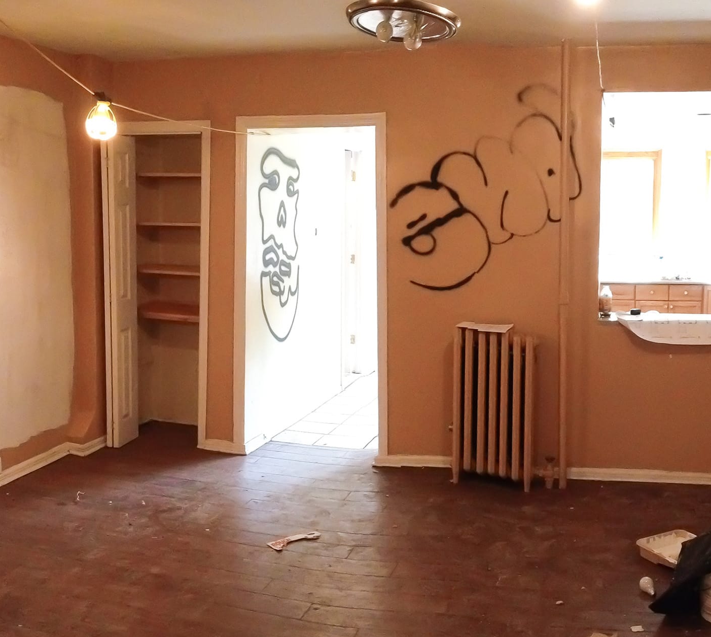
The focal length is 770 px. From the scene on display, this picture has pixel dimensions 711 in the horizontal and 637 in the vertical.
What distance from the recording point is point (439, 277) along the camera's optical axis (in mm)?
4264

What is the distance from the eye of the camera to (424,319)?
4.30m

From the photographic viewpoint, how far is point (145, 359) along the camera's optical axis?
529 centimetres

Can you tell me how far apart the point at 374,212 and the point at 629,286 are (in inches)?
95.6

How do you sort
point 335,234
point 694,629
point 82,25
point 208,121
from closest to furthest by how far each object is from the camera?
point 694,629
point 82,25
point 208,121
point 335,234

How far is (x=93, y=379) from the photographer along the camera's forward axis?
4.70 metres

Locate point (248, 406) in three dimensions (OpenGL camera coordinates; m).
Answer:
(-0.64, -0.53, -4.66)

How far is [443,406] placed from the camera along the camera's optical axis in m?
4.32

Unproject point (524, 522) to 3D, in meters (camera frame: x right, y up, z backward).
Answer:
(0.80, -0.97, -3.57)

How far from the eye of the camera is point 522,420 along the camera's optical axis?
4.06 m

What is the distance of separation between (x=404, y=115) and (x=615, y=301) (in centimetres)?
313

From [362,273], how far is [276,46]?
2950 mm

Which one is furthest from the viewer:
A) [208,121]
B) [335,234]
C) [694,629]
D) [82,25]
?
[335,234]

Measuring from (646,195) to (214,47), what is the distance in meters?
4.40

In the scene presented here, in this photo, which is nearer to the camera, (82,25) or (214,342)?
(82,25)

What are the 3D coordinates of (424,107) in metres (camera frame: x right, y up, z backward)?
(0.38, 1.16, -4.20)

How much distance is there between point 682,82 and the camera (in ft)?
12.8

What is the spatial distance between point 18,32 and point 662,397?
12.6ft

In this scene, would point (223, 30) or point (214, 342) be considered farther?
point (214, 342)

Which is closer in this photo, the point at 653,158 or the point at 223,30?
the point at 223,30

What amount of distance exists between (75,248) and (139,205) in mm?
636

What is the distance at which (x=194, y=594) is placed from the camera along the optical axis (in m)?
2.93

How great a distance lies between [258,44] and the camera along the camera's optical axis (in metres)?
4.17
